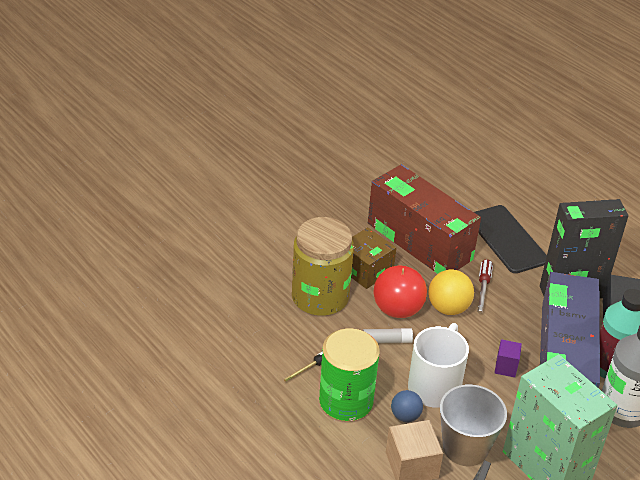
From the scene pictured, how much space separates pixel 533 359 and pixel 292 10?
995mm

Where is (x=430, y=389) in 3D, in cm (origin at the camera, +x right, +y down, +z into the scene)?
(14.8, 20.1, 153.9)

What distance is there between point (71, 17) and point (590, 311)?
120.6 centimetres

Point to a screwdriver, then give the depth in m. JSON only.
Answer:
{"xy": [484, 281], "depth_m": 1.732}

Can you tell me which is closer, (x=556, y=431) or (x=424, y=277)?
(x=556, y=431)

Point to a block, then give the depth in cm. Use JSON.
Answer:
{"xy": [508, 358], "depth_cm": 158.5}

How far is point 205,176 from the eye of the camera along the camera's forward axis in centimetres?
190.7

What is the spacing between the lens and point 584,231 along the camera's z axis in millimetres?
1631

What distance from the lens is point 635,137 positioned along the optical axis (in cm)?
204.5

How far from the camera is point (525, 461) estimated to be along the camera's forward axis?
147.3 cm

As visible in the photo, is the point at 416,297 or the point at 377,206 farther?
the point at 377,206

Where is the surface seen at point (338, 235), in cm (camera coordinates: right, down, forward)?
(2.6, -0.6, 162.3)

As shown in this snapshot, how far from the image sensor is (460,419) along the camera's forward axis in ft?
4.985

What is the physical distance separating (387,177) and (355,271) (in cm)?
16.5

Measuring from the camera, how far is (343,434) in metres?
1.520

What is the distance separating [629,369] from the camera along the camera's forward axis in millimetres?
1483

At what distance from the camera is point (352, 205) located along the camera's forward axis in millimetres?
1870

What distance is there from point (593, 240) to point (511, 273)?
0.536 feet
